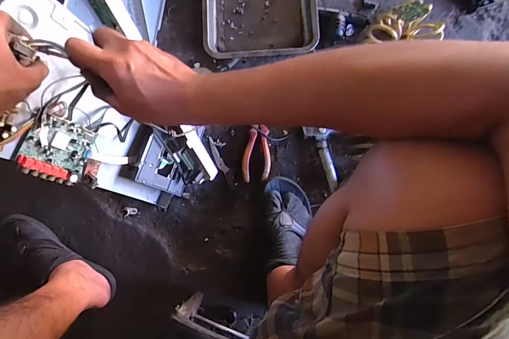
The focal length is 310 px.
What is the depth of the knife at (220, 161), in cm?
73.7
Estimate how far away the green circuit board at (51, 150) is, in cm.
49.7
